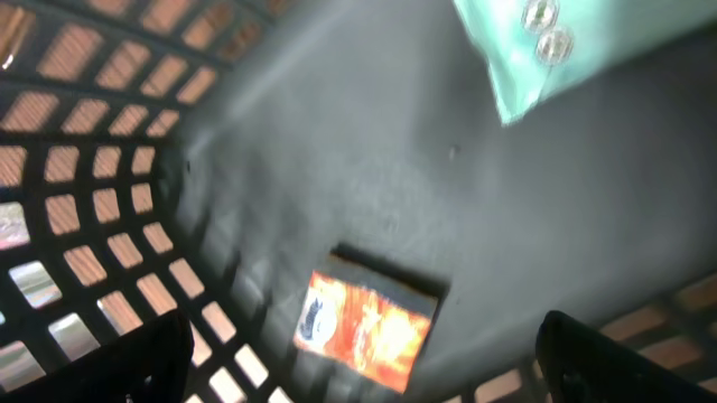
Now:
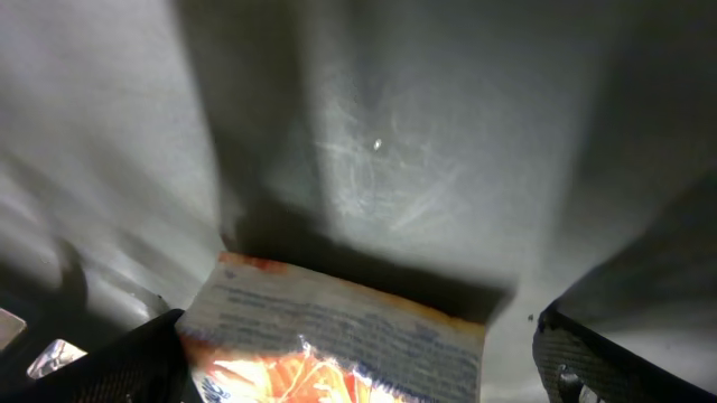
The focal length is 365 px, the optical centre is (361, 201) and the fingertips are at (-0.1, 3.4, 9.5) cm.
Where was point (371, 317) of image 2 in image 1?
[390, 284]
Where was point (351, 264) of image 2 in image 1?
[382, 267]
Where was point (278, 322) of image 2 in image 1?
[353, 277]
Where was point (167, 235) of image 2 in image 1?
[297, 253]
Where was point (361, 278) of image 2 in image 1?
[386, 273]
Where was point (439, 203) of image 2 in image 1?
[421, 238]
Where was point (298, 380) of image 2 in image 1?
[356, 303]
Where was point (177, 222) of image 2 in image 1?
[302, 247]
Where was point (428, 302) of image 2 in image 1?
[414, 286]
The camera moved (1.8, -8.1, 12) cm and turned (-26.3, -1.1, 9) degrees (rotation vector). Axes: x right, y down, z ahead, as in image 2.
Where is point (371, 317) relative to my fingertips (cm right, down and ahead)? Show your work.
Match in image 1: (390, 284)
Lens distortion: small
Corrected for the turn = (390, 284) rotated by (26.3, 1.1, -9) degrees = (397, 108)
Parallax in y = 108 - 317 = -209 px
Pixels from centre = 108 - 201 = -93 px
Depth = (focal length · move down - pixels from centre · move ahead) / parallax = (365 · (-8.1) - (-93) · 12) / (-209) = (-2956.5 - (-1116)) / (-209) = -1840.5 / (-209) = 8.8 cm
Right of the camera = (x - centre x) · depth / focal length = (371 - 361) · 8.8 / 365 = 0.2 cm
Down from the camera = (y - centre y) · depth / focal length = (317 - 201) · 8.8 / 365 = 2.8 cm
Offset = (right, down, depth) - fingertips = (0.2, 2.8, 8.8) - (-0.1, 3.4, 9.5) = (0.3, -0.6, -0.7) cm
Between the fingers? yes
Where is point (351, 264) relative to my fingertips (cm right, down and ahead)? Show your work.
Match in image 1: (382, 267)
Lens distortion: small
Corrected for the turn = (382, 267) rotated by (26.3, 1.1, -9) degrees = (387, 92)
Parallax in y = 92 - 264 = -172 px
Pixels from centre = 92 - 201 = -109 px
Depth = (focal length · move down - pixels from centre · move ahead) / parallax = (365 · (-8.1) - (-109) · 12) / (-172) = (-2956.5 - (-1308)) / (-172) = -1648.5 / (-172) = 9.6 cm
Right of the camera = (x - centre x) · depth / focal length = (351 - 361) · 9.6 / 365 = -0.3 cm
Down from the camera = (y - centre y) · depth / focal length = (264 - 201) · 9.6 / 365 = 1.7 cm
Offset = (right, down, depth) - fingertips = (-0.3, 1.7, 9.6) - (-0.1, 3.4, 9.5) = (-0.2, -1.7, 0.1) cm
Between the fingers? maybe
